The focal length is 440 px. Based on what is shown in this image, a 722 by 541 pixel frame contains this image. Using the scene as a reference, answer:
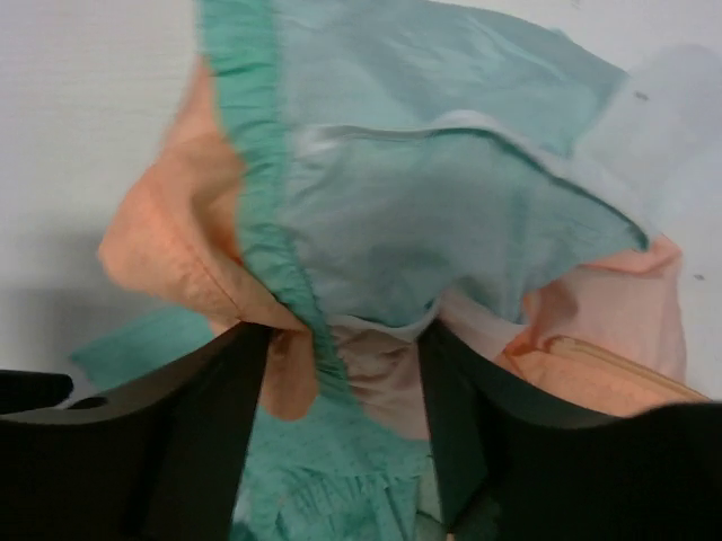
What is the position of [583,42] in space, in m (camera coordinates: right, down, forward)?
(0.105, -0.111, 0.207)

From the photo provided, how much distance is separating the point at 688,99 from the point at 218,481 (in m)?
0.26

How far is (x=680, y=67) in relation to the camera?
20.6 cm

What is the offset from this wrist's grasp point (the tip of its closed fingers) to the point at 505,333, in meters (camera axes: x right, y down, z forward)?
(0.058, 0.003, 0.007)

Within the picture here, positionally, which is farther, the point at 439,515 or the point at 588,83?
the point at 439,515

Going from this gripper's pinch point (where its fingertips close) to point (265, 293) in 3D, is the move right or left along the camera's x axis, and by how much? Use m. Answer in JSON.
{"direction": "left", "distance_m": 0.022}

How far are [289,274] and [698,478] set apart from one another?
11.1 cm

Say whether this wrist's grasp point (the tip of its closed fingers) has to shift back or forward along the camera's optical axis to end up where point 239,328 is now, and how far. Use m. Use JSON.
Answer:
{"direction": "back", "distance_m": 0.023}

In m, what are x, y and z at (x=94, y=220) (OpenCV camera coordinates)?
(-0.153, -0.033, 0.250)

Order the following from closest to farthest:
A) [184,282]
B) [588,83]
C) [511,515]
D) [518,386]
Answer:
[511,515] < [518,386] < [184,282] < [588,83]

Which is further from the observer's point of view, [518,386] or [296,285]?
[296,285]

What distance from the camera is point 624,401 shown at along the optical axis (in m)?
0.17

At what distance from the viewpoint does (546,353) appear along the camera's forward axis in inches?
7.12

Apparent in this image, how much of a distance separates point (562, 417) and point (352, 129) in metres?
0.10

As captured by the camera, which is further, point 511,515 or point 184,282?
point 184,282

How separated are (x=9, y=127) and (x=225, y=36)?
7.36 inches

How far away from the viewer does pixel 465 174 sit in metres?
0.14

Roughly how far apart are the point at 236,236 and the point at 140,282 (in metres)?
0.03

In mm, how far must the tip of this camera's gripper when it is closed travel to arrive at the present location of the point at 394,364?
23

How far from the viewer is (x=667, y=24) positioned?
0.665 ft

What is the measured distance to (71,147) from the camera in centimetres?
24.1

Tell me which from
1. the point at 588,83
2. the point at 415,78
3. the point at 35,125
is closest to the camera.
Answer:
the point at 415,78

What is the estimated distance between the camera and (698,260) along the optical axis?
22.7 cm

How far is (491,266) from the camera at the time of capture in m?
0.14

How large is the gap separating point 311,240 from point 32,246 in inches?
8.68

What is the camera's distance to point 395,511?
0.25 meters

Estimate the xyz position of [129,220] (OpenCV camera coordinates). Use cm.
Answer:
(-6.8, -1.7, 12.8)
